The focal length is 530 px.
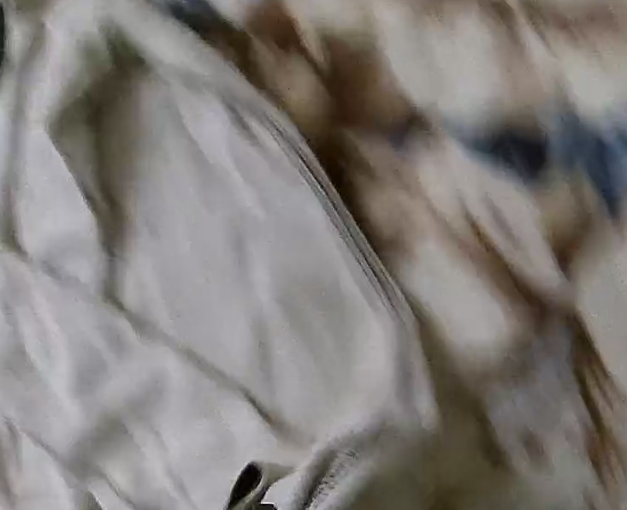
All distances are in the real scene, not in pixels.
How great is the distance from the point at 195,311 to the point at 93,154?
10.5 centimetres

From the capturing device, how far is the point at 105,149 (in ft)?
0.851

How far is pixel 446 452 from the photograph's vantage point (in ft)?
0.621

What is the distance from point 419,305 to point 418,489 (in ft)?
0.232

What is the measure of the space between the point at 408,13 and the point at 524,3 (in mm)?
48

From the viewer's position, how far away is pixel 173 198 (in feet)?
0.800

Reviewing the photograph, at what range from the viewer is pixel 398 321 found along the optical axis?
7.76 inches

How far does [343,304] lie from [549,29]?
13.9cm

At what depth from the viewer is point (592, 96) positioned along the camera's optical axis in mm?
173

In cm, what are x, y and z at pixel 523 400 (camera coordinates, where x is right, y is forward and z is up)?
(7.8, 17.9, -5.0)

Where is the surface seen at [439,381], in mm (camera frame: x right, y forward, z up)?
(48, 192, -46)

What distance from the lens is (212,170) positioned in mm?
238

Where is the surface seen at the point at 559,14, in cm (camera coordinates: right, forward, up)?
(9.4, 17.8, 10.0)

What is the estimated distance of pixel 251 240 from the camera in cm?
22.6

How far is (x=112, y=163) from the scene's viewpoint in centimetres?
25.8

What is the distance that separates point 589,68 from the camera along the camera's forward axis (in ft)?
0.568

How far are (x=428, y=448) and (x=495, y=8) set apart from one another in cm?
17.8

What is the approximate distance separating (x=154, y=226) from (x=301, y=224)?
0.247ft
